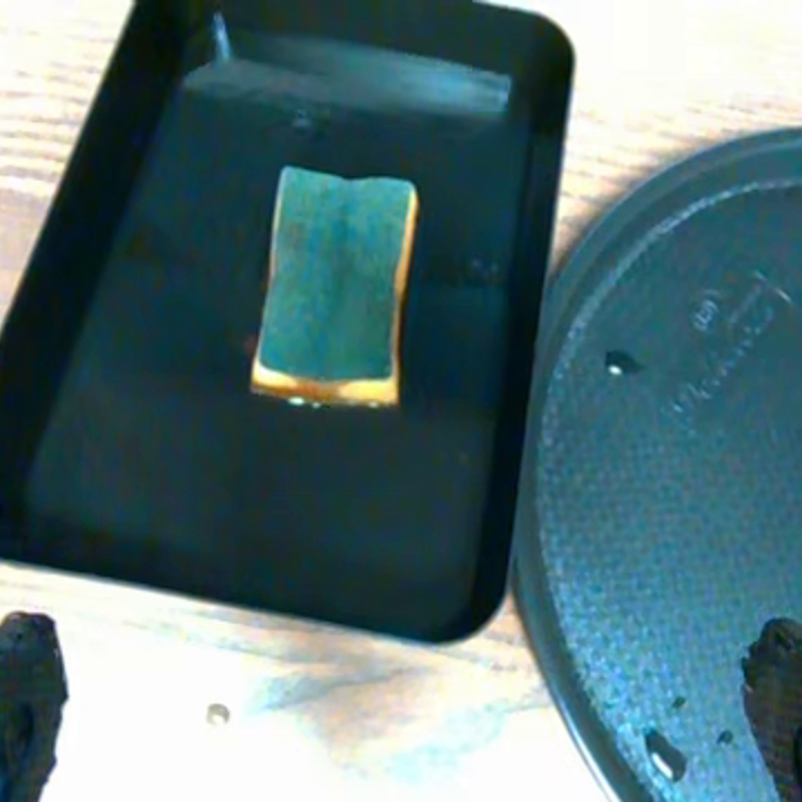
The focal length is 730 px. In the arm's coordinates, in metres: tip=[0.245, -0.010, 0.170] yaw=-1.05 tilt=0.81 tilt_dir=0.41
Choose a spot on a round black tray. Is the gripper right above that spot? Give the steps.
Round black tray: pixel (758, 513)
Where the gripper would land: (346, 660)
Error right in the image ≈ 0.166 m
Error up in the image ≈ 0.058 m
Image right, in the arm's axes = (cos(yaw), sin(yaw)) = (cos(-1.05), sin(-1.05)) = (0.498, -0.867)
Image up, in the arm's axes = (-sin(yaw), cos(yaw)) = (0.867, 0.498)
Move = error right · image right + error up · image up = 0.166 · (0.498, -0.867) + 0.058 · (0.867, 0.498) = (0.133, -0.115) m
Target = tip + move = (0.245, -0.010) + (0.133, -0.115) = (0.378, -0.125) m
Distance to move = √(0.133² + (-0.115)²) = 0.176 m
Lined up (within 0.02 m)? 0.176 ≥ 0.02, so no
